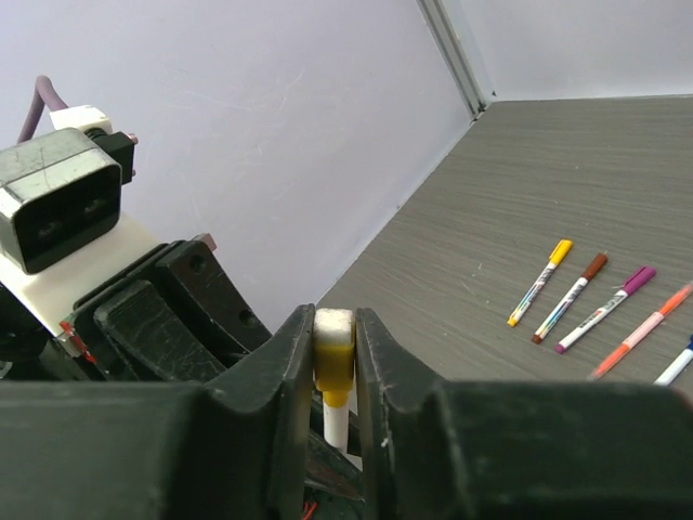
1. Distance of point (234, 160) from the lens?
69.9 cm
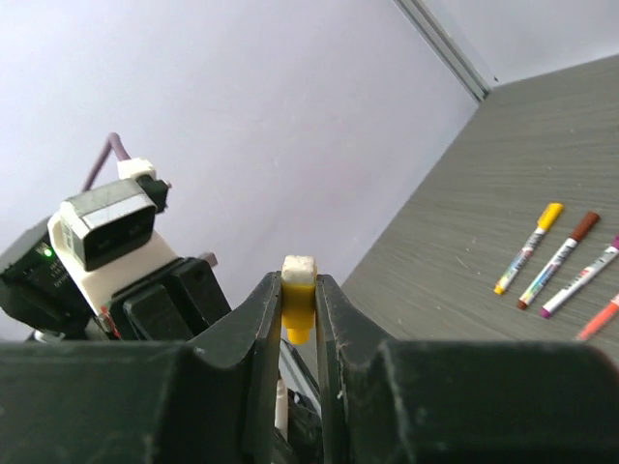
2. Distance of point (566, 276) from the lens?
41.9 cm
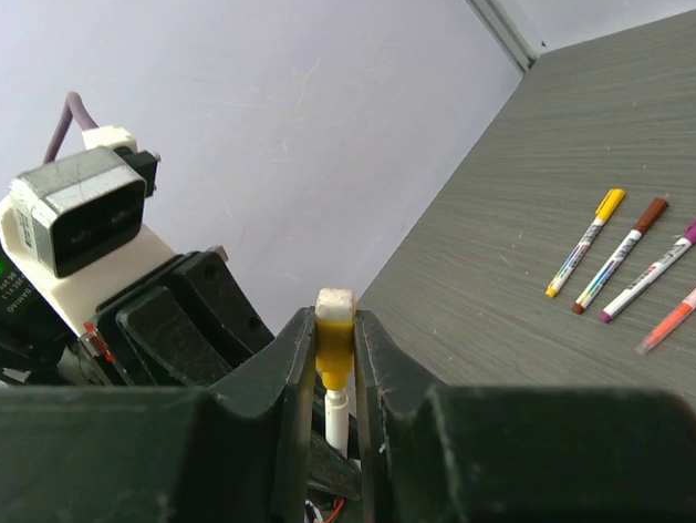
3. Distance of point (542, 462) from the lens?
3.1 cm
